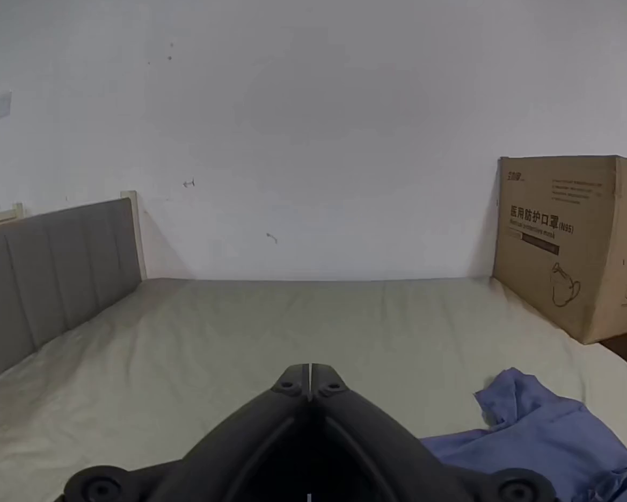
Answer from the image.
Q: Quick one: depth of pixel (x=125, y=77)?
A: Approximately 101.2 cm.
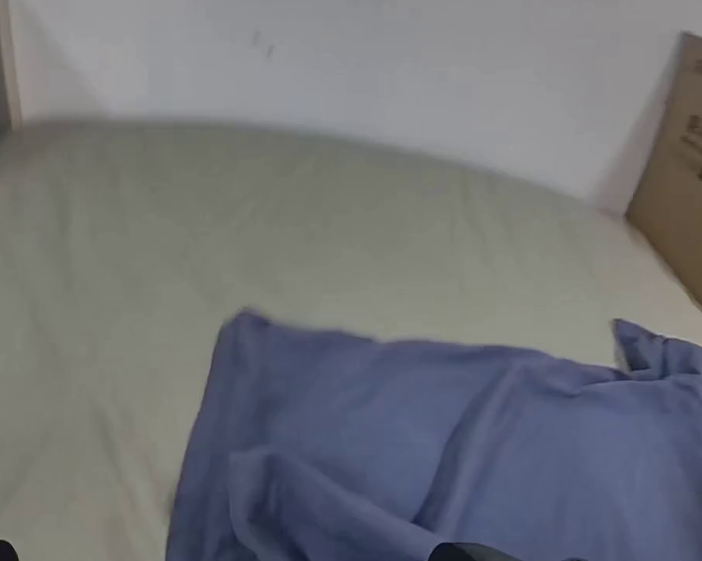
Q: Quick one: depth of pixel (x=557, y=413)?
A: Approximately 35.9 cm.
